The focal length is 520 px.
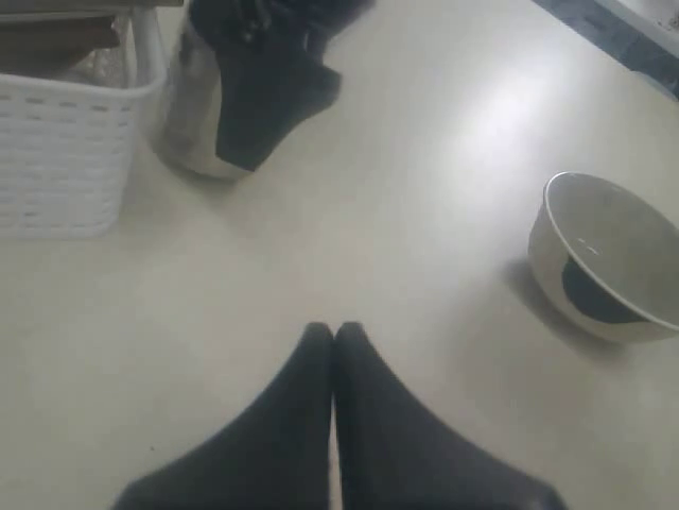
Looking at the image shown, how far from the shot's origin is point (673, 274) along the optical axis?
13.59 inches

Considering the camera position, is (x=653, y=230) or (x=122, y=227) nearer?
(x=122, y=227)

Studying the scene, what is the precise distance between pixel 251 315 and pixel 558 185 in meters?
0.219

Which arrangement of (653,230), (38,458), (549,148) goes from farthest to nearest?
(549,148)
(653,230)
(38,458)

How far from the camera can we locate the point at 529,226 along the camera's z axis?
0.417m

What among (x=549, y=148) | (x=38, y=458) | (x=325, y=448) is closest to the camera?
(x=325, y=448)

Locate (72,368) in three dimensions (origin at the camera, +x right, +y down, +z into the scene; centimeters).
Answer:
(-11.3, 5.8, 22.6)

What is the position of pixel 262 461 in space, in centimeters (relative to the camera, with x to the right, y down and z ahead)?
(-0.9, 2.7, 6.2)

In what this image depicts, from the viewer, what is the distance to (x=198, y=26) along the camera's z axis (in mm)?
261

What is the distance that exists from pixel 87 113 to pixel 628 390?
341 mm

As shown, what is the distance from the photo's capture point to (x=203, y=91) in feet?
0.903

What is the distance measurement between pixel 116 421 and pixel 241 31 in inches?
7.17

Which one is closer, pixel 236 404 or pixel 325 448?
pixel 325 448

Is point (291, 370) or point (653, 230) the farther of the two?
point (653, 230)

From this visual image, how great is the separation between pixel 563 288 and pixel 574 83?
470 millimetres

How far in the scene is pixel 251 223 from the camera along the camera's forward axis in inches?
12.32

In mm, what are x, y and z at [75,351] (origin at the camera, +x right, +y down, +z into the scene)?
(-115, 52, 231)

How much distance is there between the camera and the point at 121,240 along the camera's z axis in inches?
10.77

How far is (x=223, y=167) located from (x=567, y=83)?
535 millimetres

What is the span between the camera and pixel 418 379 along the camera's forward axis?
280 mm

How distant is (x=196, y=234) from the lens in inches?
11.54

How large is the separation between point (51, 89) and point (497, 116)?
1.427 ft

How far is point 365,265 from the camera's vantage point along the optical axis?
0.324 meters
